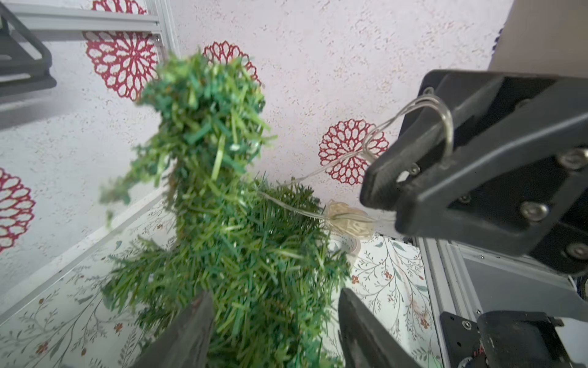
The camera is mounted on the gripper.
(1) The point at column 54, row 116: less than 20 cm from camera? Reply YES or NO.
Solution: NO
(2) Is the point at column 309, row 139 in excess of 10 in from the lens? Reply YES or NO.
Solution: YES
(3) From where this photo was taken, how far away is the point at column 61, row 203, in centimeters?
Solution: 41.9 cm
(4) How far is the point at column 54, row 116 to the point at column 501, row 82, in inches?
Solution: 23.4 in
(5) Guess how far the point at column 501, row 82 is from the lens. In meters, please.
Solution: 0.095 m
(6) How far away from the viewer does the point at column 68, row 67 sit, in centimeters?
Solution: 37.8 cm
